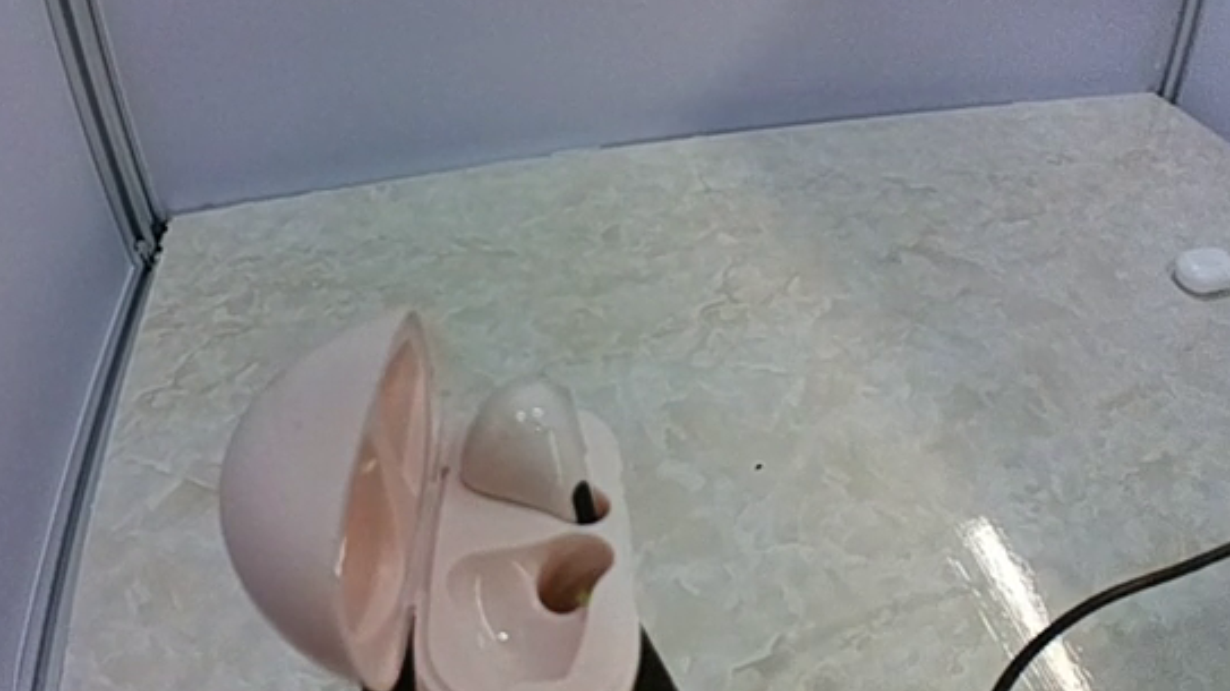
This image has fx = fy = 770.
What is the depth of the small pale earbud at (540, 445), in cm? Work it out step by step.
True size ≈ 1.2 cm
Edges: (473, 423), (583, 459)
Size in the image = √((583 - 473)² + (459 - 423)²) = 116 px
Depth = focal length · true size / size in the image = 770 · 1.2 / 116 = 8.0 cm
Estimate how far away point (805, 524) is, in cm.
33.3
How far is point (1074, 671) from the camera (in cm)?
24.3
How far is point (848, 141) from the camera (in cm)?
63.0
